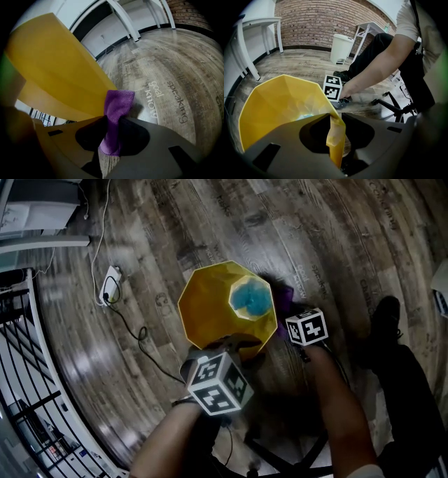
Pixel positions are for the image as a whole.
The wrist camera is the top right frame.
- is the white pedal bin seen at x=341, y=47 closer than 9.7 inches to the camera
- no
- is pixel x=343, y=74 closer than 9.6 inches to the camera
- no
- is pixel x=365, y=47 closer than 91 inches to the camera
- yes
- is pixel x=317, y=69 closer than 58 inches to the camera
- yes
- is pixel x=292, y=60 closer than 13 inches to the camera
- no
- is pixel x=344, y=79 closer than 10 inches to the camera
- no
